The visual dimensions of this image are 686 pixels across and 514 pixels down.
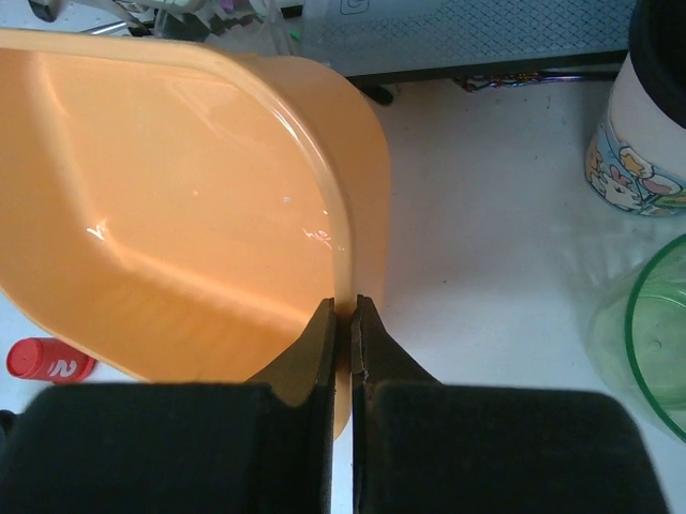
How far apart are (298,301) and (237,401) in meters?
0.192

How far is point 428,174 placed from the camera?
264 mm

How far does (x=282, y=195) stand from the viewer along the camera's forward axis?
194mm

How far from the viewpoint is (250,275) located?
0.231 meters

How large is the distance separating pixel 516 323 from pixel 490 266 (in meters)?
0.035

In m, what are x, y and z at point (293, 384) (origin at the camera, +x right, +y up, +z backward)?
(-0.010, -0.023, -0.076)

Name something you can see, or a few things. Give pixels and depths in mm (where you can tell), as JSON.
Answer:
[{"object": "green glass", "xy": [643, 343]}, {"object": "mug", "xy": [643, 129], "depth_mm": 164}]

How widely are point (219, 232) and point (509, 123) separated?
0.185 m

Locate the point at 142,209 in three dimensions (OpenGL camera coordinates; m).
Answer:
(-0.118, 0.029, -0.243)

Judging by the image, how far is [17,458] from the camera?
0.031 m

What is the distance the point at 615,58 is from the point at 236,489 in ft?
0.845

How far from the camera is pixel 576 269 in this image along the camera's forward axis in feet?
0.759

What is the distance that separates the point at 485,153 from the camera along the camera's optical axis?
25.7 cm

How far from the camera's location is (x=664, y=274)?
7.74 inches

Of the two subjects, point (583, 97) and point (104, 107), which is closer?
point (104, 107)

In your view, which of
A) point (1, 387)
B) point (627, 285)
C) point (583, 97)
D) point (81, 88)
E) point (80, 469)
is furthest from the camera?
point (1, 387)

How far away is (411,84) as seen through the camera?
28.0 cm
